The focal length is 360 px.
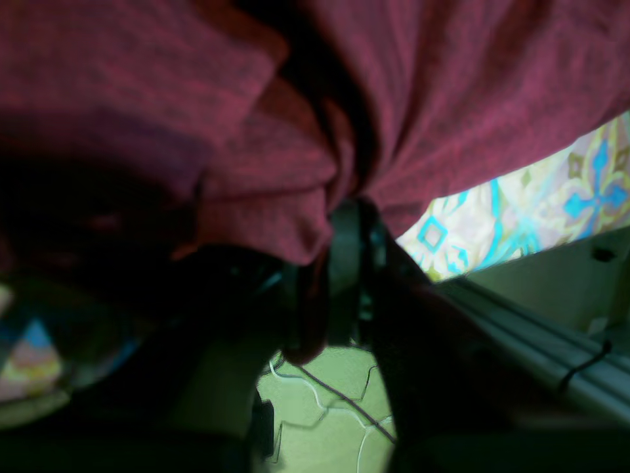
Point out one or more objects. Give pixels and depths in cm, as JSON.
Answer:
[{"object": "cloth", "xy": [298, 132], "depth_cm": 9.6}]

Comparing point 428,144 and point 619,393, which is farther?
point 619,393

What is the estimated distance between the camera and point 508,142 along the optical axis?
133 mm

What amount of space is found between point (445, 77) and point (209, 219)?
8.4cm

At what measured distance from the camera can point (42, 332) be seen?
0.333ft

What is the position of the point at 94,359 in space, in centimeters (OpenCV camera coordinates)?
(-6.5, 3.7, 10.8)

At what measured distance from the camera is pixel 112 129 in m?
0.081

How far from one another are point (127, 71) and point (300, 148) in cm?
4.2

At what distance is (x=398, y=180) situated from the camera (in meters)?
0.119

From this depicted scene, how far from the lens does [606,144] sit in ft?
0.619

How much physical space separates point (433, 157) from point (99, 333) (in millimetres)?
118

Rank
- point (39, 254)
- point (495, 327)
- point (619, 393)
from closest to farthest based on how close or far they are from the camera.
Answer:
point (39, 254) < point (619, 393) < point (495, 327)

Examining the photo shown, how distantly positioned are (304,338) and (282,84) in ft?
0.232

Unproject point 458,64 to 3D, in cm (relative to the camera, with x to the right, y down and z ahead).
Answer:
(4.6, -5.5, 11.3)

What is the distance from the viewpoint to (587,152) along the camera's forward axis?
184 mm

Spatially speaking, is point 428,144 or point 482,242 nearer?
point 428,144

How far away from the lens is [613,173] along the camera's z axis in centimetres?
19.9

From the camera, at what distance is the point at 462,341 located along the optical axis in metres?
0.064
